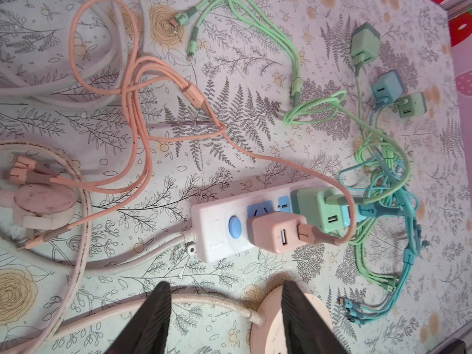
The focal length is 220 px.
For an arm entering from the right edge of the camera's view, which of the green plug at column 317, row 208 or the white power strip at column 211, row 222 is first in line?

the green plug

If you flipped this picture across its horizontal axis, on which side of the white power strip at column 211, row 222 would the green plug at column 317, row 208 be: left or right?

right

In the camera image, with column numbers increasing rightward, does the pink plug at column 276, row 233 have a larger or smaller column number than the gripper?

larger

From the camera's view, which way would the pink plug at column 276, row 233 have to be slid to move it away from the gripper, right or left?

right

